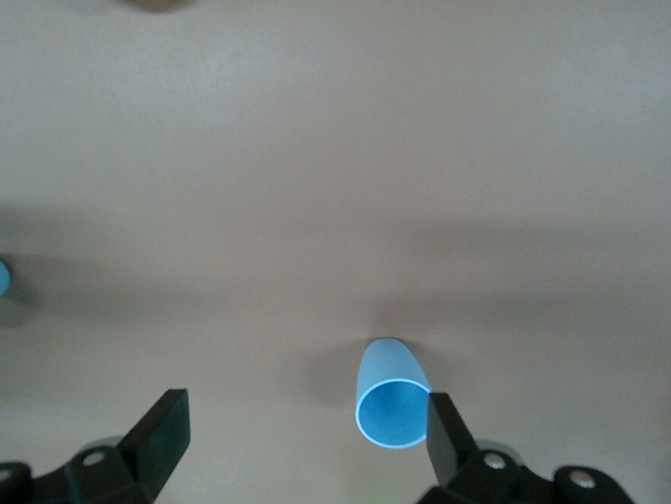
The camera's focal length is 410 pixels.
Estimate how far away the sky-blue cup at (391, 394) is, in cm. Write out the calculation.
Real size: about 11.6 cm
Endpoints: (388, 447), (396, 339)
Size in pixels = sqrt((396 - 388)^2 + (447 - 339)^2) = 108 px
Distance = focal length * real size / size in pixels = 410 * 11.6 / 108 = 44.0 cm
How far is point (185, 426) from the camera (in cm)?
14.5
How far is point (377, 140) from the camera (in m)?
0.413
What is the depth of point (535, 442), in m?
0.508
